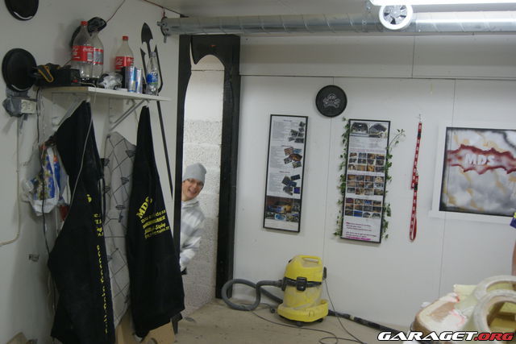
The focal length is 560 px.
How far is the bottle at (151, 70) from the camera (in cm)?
304.2
